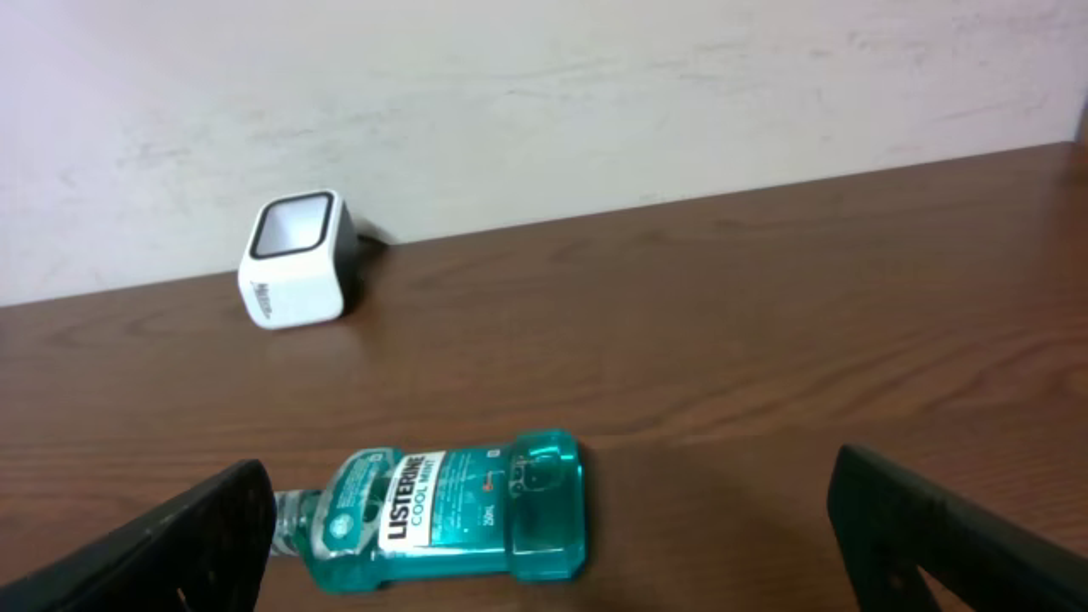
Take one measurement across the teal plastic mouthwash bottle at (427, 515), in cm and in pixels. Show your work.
Physical size: about 5.9 cm
Endpoints: (424, 453), (431, 577)
Apparent size = sqrt((431 - 424)^2 + (577 - 453)^2) = 124 px
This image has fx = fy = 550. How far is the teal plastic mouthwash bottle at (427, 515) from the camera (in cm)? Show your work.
Depth = focal length * physical size / apparent size = 550 * 5.9 / 124 = 26.2 cm
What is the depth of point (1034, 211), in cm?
46.0
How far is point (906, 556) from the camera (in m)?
0.08
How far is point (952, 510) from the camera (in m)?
0.07
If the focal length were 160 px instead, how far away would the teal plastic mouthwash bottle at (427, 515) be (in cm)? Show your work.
Depth = focal length * physical size / apparent size = 160 * 5.9 / 124 = 7.6 cm
